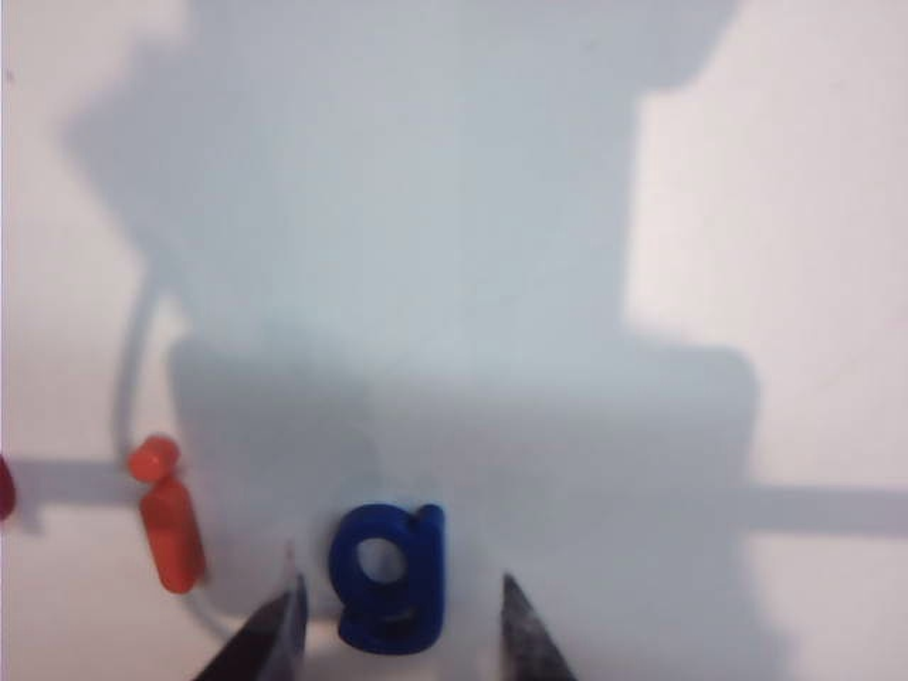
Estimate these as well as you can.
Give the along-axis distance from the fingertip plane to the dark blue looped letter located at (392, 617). 2.1 centimetres
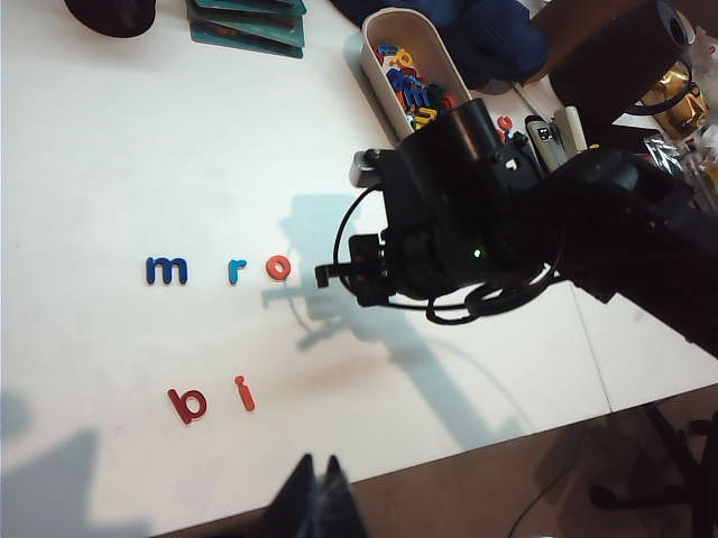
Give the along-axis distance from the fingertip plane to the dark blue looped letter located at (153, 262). 33.2 centimetres
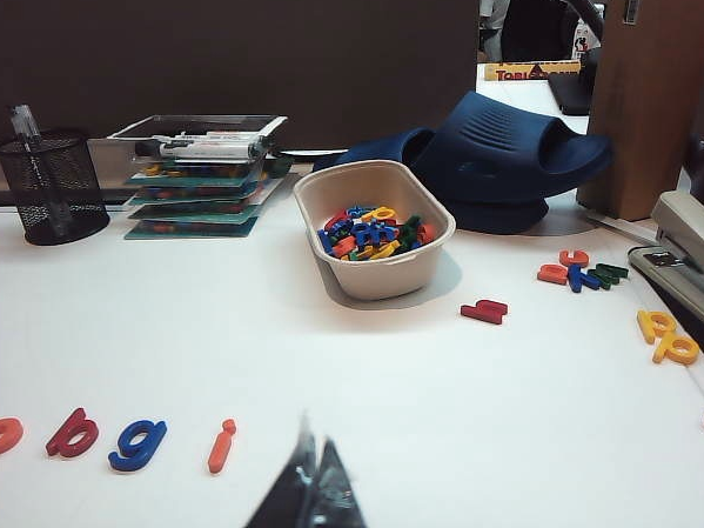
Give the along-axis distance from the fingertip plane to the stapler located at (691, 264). 29.8 centimetres
